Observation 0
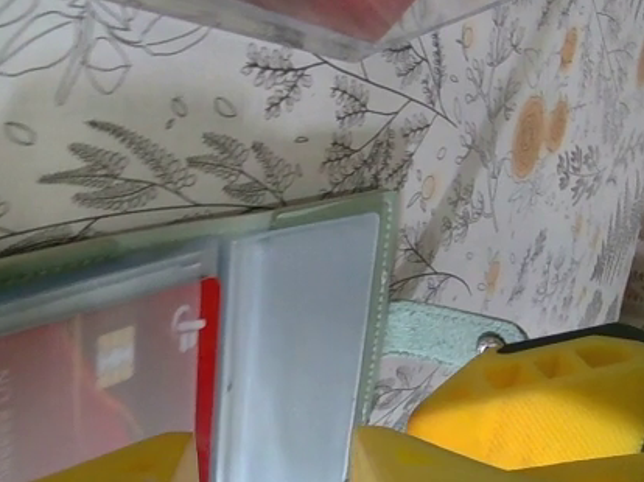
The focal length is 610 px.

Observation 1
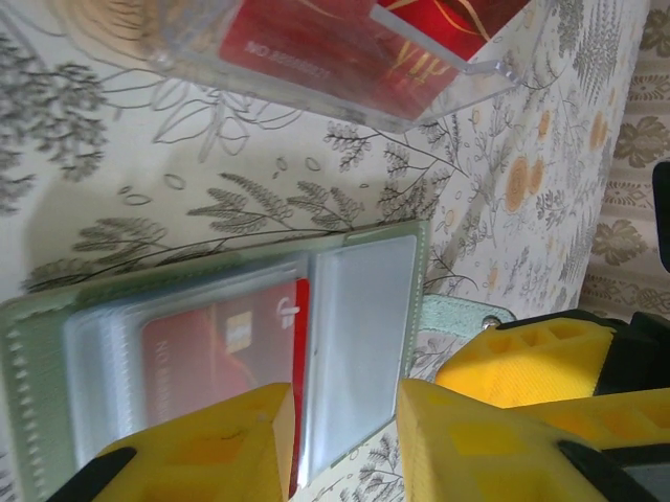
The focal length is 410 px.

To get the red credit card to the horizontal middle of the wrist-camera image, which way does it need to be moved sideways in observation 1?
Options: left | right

right

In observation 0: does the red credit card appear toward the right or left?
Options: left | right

left

